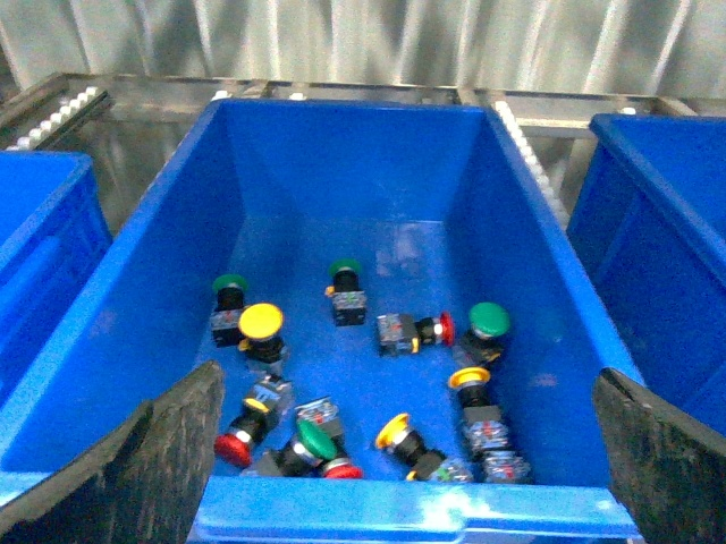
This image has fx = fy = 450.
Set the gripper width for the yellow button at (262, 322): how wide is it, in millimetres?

41mm

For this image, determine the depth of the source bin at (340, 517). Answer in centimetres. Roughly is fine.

20cm

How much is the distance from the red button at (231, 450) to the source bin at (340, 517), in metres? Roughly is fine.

0.18m

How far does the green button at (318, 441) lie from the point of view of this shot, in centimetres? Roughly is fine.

34cm

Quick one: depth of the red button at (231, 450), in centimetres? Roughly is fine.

35cm

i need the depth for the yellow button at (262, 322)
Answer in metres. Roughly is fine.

0.43m

